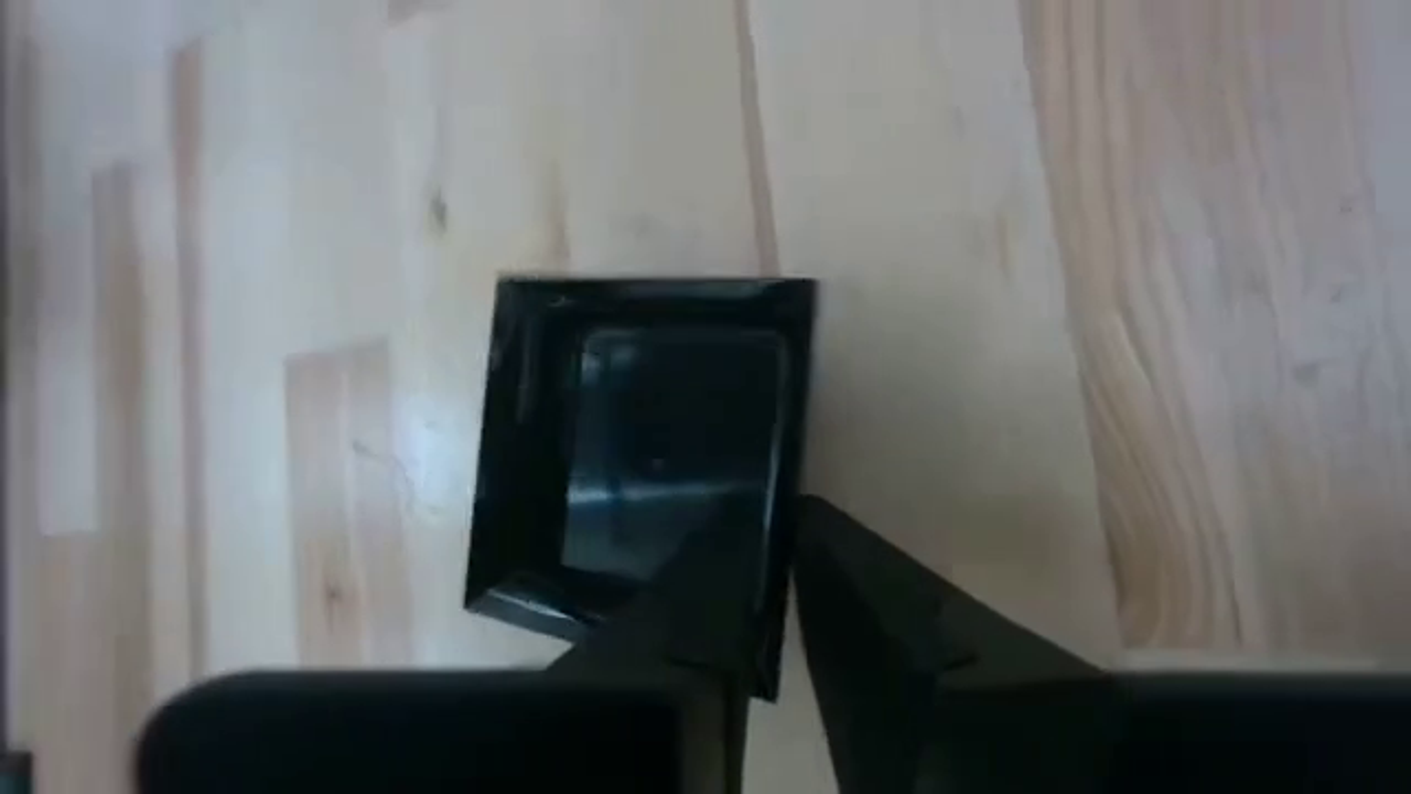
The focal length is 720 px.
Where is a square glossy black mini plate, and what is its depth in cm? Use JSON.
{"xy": [649, 371], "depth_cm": 11.4}
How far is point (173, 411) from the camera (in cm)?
19.1
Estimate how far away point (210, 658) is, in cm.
18.2
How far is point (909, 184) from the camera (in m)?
0.112
